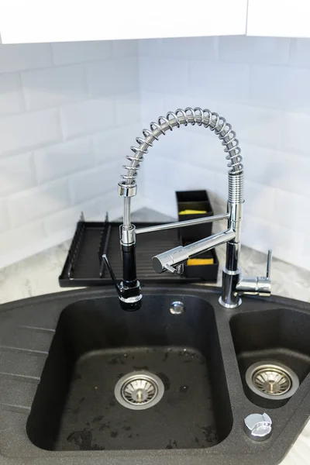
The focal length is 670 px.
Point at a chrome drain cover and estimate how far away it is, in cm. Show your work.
Location: (272, 380)
Opposite edges: (246, 373), (298, 386)
Size in the image = sqrt((298 - 246)**2 + (386 - 373)**2) = 54 px
Real size ~ 11.7 cm
Depth = focal length * real size / size in the image = 670 * 11.7 / 54 = 145.2 cm
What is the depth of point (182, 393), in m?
1.450
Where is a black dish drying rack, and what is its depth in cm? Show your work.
Location: (108, 244)
Opposite edges: (68, 253), (217, 261)
Size in the image = sqrt((217 - 68)**2 + (261 - 253)**2) = 149 px
Real size ~ 36.8 cm
Depth = focal length * real size / size in the image = 670 * 36.8 / 149 = 165.5 cm
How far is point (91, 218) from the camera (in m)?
1.809
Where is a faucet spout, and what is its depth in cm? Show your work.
Location: (202, 245)
Opposite edges: (190, 108), (219, 302)
Size in the image = sqrt((219 - 190)**2 + (302 - 108)**2) = 196 px
Real size ~ 39.4 cm
Depth = focal length * real size / size in the image = 670 * 39.4 / 196 = 134.7 cm
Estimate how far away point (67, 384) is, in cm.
146.5
